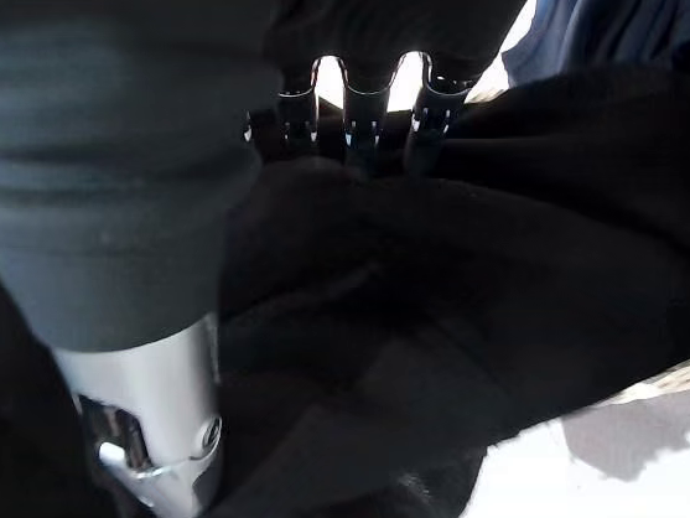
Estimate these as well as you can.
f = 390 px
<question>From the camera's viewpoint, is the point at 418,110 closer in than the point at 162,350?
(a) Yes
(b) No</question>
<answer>(b) No</answer>
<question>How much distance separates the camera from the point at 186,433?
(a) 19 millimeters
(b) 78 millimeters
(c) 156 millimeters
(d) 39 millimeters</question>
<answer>(b) 78 millimeters</answer>
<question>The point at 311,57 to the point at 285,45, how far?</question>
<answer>10 millimeters</answer>
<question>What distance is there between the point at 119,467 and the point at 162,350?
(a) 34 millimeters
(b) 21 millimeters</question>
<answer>(a) 34 millimeters</answer>
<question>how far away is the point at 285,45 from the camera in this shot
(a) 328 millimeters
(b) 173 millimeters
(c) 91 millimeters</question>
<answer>(c) 91 millimeters</answer>
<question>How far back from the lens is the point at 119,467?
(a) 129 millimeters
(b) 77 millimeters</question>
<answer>(b) 77 millimeters</answer>
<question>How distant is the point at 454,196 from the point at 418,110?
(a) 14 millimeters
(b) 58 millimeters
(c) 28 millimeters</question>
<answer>(c) 28 millimeters</answer>
